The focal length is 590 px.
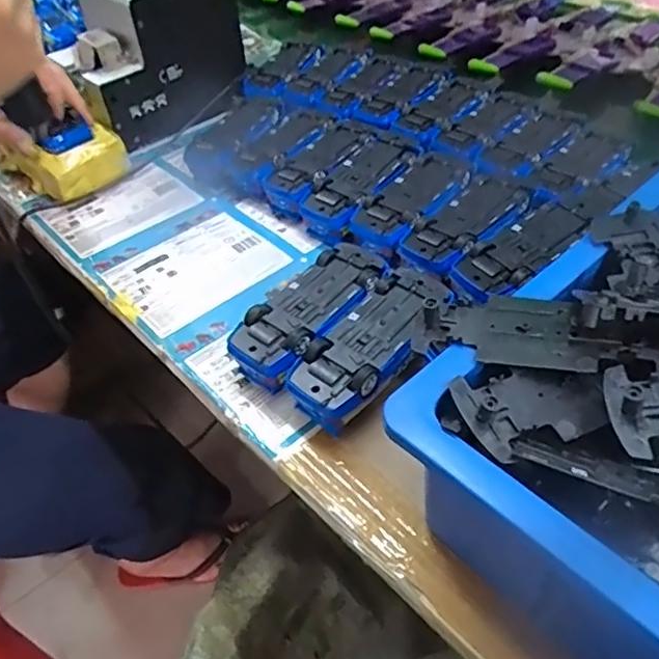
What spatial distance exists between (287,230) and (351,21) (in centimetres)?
47.5

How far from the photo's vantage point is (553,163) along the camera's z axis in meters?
0.534

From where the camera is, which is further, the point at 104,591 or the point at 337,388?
the point at 104,591

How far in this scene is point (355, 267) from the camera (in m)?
0.443

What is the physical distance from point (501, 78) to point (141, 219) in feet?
1.591

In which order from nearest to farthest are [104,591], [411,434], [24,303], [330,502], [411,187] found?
[411,434]
[330,502]
[411,187]
[24,303]
[104,591]

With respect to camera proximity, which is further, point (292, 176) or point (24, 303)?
point (24, 303)

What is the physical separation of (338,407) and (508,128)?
0.367m

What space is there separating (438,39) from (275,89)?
25.7cm

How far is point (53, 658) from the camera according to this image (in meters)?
0.973

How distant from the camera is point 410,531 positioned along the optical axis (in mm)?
342

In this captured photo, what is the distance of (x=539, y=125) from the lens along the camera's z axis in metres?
0.588

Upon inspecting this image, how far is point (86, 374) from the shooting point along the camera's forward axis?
1.130 metres

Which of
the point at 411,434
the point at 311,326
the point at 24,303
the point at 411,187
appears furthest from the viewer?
the point at 24,303

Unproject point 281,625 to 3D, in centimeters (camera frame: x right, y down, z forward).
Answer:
(-4.8, 29.9, 58.6)

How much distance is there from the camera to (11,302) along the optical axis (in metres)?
0.877

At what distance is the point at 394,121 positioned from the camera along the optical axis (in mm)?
616

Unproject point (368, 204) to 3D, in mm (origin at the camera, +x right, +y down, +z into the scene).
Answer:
(33, -104, 506)

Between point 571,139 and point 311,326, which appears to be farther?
point 571,139

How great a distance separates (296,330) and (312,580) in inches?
12.38

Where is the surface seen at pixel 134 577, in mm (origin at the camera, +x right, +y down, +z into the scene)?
(-348, 444, 1041)

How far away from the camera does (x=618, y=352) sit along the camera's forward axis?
264mm

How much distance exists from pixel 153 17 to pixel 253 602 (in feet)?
2.016
